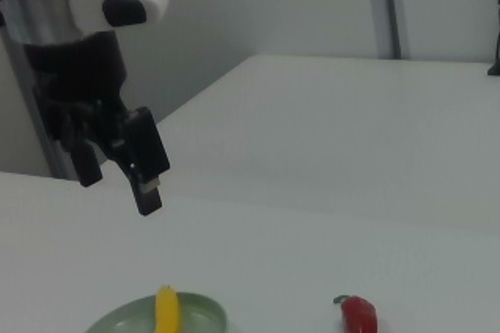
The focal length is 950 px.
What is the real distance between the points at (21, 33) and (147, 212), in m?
0.186
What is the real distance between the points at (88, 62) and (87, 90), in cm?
2.4
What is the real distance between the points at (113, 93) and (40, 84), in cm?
6.0
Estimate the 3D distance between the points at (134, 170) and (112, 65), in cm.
9.1
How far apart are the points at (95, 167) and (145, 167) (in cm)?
12.6
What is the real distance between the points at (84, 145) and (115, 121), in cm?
9.9
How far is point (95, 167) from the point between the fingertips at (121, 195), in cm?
4.7
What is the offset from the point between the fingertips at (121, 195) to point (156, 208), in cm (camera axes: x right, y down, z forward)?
3.9, 1.3, -2.7
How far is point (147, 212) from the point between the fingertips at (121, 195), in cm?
5.0
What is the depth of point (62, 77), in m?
0.780
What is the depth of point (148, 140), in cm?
80.8
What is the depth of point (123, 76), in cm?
81.6
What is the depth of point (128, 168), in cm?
82.7
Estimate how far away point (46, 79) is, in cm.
78.6
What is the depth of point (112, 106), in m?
0.809
